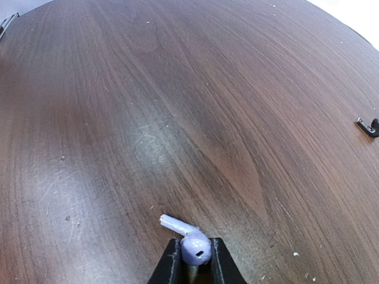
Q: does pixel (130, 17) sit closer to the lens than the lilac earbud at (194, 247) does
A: nope
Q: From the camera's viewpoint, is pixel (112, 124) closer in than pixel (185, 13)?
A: yep
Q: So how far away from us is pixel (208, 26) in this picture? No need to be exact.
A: about 22 cm
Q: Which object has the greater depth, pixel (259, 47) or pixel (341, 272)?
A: pixel (259, 47)
